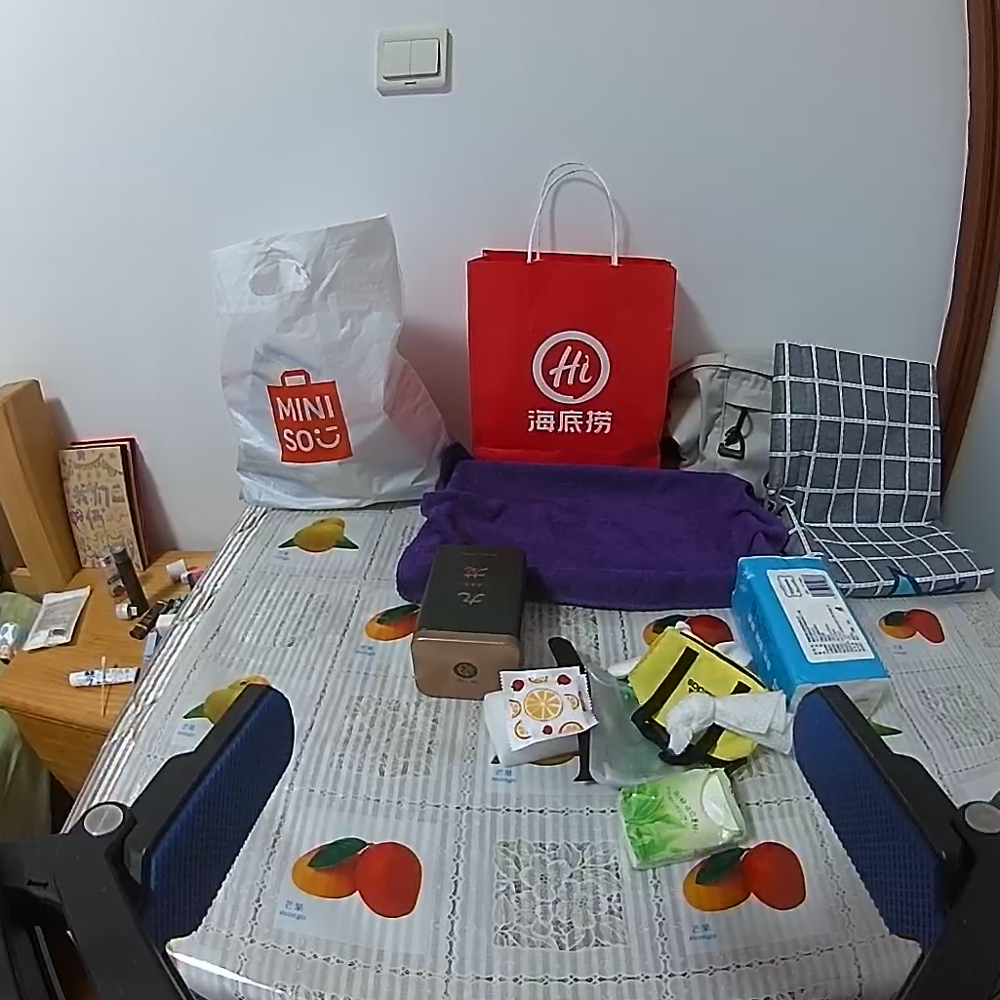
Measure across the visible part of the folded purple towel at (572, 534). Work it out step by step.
Actual span ≈ 38.6 cm
Edge pixels: (419, 529), (788, 543)
Span in pixels = √((788 − 419)² + (543 − 529)²) = 369 px
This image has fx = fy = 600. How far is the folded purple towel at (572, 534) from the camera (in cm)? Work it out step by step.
Depth = focal length × actual span / span in pixels = 600 × 38.6 / 369 = 62.8 cm
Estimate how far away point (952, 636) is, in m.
0.520
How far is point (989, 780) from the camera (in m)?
0.362
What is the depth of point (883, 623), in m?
0.535
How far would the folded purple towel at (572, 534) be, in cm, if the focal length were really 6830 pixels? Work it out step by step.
Depth = focal length × actual span / span in pixels = 6830 × 38.6 / 369 = 714.5 cm
